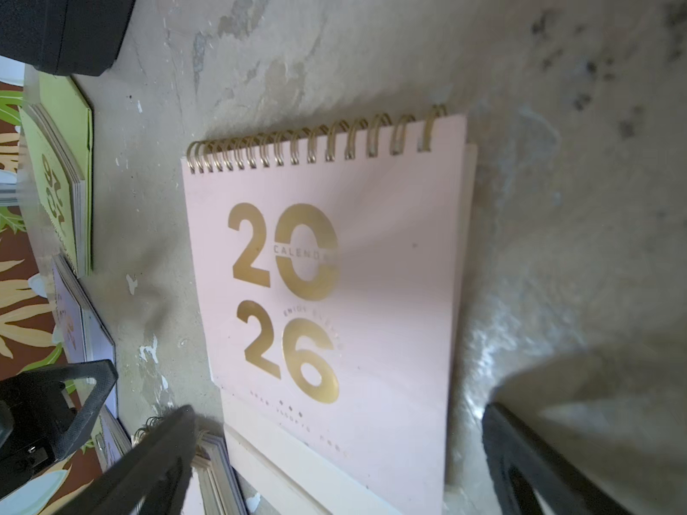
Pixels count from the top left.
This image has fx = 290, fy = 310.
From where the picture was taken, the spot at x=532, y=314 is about 87 millimetres away.
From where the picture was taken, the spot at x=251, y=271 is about 146 millimetres away.
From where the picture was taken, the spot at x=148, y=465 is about 71 millimetres away.
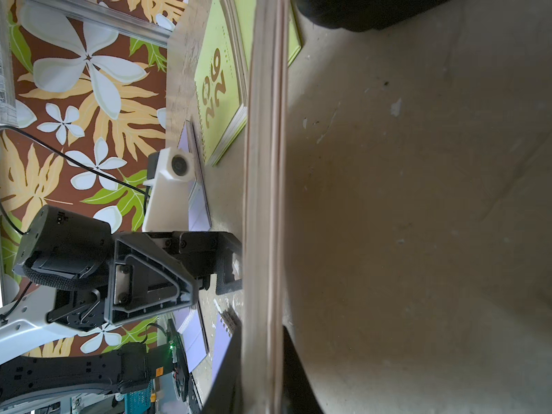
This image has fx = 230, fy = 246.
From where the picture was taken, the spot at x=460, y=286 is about 111 millimetres away.
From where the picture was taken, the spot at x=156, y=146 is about 730 millimetres away.
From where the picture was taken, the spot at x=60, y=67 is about 559 millimetres away.
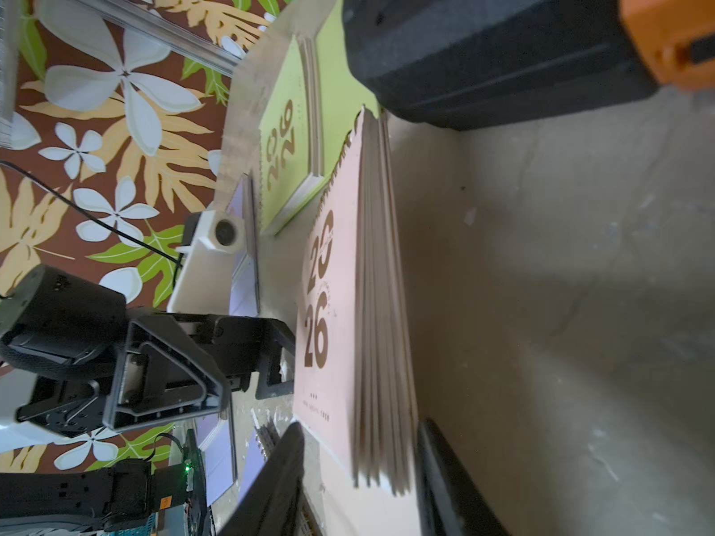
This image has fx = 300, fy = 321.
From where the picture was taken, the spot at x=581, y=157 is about 113 millimetres away.
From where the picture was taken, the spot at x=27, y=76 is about 549 millimetres away.
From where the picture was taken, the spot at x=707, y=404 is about 83 millimetres away.
